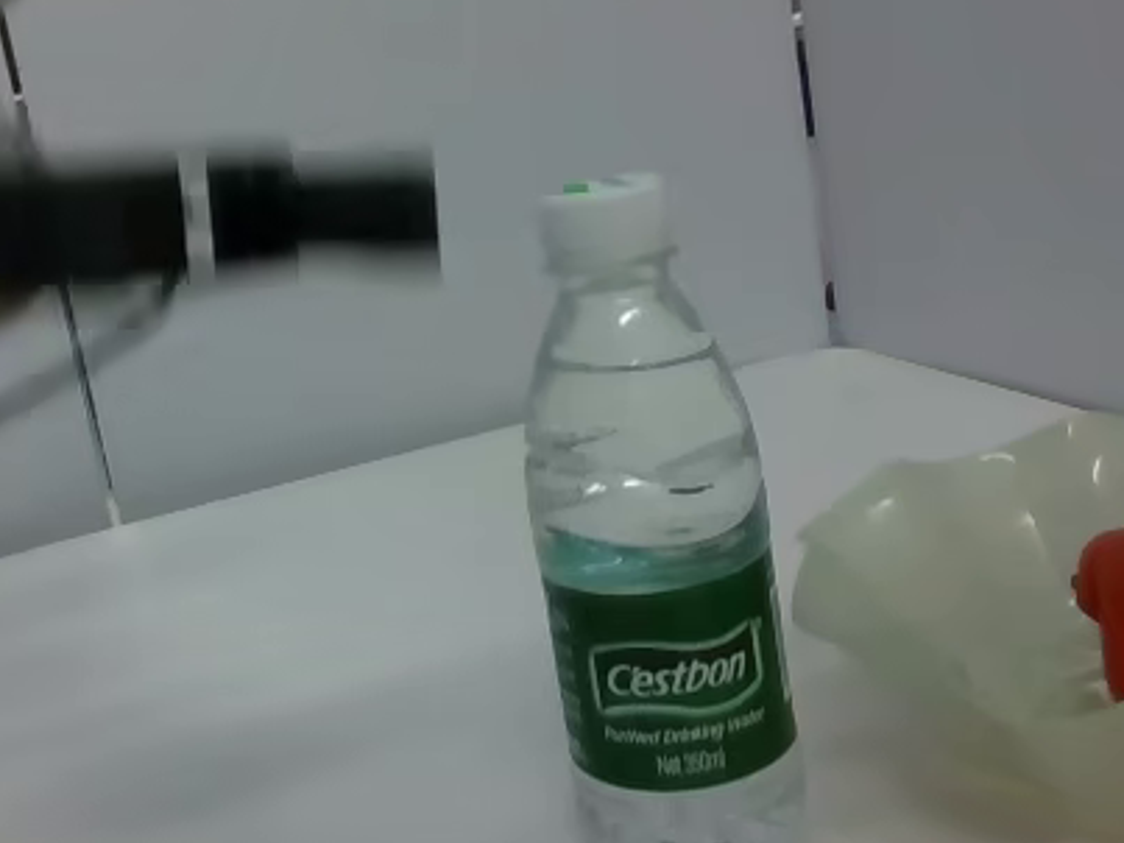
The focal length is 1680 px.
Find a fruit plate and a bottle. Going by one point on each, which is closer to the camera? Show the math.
Fruit plate: pixel (938, 568), depth ≈ 52.7 cm
Bottle: pixel (648, 512), depth ≈ 40.6 cm
Depths: 40.6 < 52.7
Closer: bottle
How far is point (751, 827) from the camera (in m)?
0.43
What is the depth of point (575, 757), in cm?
44.5
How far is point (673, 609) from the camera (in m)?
0.41
